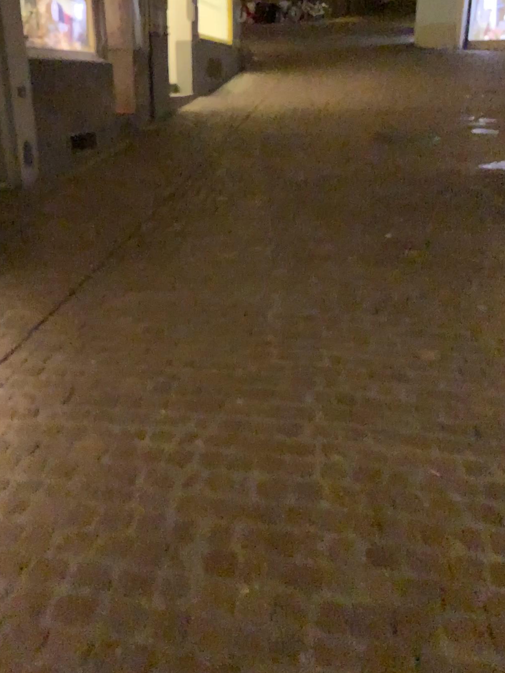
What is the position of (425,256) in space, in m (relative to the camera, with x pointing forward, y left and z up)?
(3.89, -1.00, 0.46)

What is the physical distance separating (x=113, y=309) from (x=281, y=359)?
3.19 ft

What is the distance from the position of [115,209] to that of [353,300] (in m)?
2.23

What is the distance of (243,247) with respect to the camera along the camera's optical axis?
13.1ft

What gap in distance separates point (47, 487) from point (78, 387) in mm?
617

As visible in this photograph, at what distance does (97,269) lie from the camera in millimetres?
3771

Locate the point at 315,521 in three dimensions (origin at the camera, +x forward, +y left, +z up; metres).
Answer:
(1.92, -0.18, -0.53)

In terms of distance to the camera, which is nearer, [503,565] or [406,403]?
[503,565]

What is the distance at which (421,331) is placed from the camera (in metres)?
3.03

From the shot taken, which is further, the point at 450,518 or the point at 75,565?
the point at 450,518

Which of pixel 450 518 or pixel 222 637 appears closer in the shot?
pixel 222 637

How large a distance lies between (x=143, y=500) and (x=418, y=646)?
0.86 meters

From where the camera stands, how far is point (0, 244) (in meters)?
4.13

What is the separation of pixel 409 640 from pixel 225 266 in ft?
8.14

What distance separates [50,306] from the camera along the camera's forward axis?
10.9ft

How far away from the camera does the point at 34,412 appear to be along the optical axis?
2448mm

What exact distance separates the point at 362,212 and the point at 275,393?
2410 mm

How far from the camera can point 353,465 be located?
84.6 inches

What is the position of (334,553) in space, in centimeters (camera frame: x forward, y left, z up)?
(181, -22, -58)

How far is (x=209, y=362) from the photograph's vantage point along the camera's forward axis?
2759mm

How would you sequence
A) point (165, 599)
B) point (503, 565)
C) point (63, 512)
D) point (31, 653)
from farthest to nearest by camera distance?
1. point (63, 512)
2. point (503, 565)
3. point (165, 599)
4. point (31, 653)

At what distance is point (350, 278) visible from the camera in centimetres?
358

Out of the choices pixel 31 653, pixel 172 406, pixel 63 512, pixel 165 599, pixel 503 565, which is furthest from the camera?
pixel 172 406
